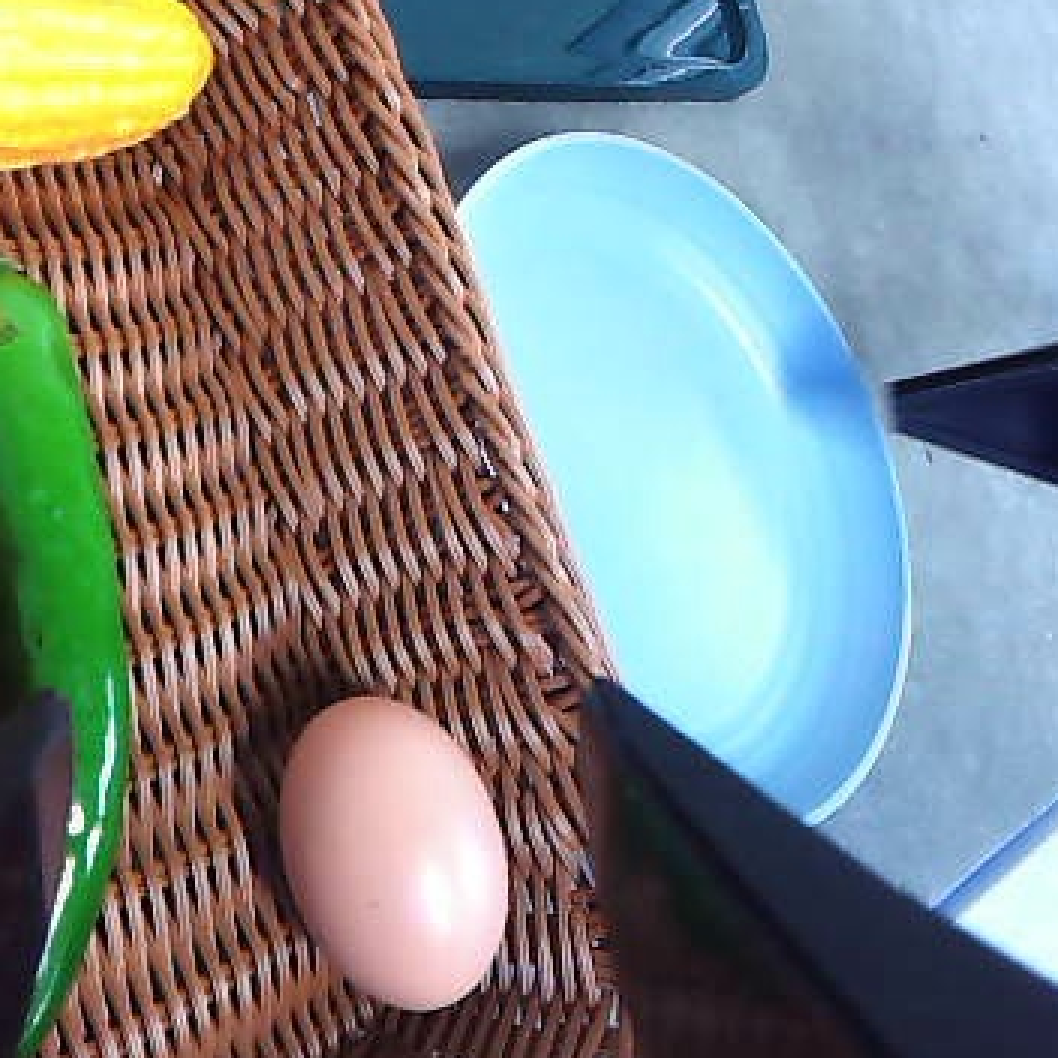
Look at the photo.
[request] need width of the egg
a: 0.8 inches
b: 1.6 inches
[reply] b: 1.6 inches
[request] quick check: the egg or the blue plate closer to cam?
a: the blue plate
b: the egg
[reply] b: the egg
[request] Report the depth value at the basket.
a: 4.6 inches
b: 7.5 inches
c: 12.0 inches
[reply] c: 12.0 inches
